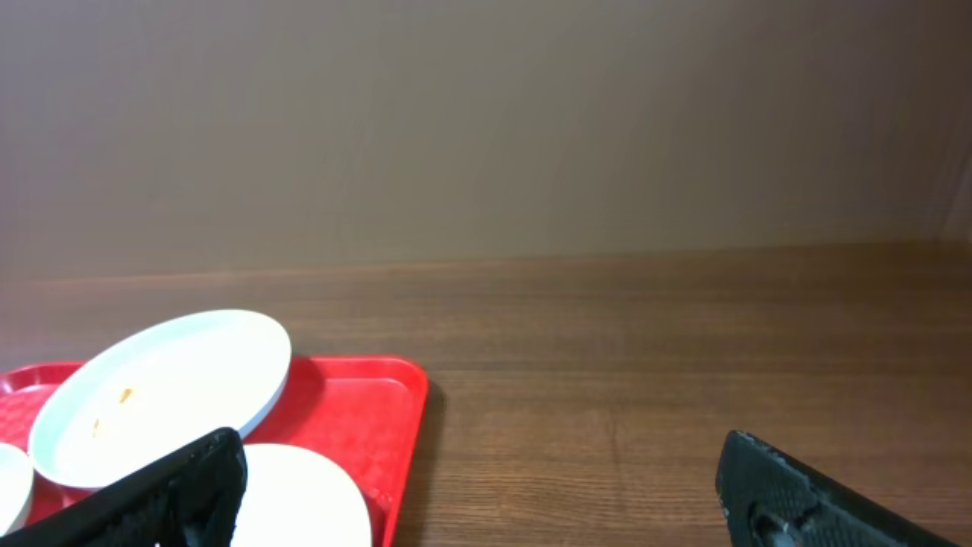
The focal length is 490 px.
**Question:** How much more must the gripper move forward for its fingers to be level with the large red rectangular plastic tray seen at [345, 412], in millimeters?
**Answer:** Around 226 millimeters.

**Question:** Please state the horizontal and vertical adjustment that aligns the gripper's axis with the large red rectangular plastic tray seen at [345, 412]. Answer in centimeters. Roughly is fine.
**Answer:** 11 centimeters to the left, 18 centimeters down.

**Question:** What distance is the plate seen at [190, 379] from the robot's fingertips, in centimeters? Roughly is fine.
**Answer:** Around 41 centimeters.

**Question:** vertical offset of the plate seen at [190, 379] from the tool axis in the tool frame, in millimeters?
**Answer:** 185 millimeters down.

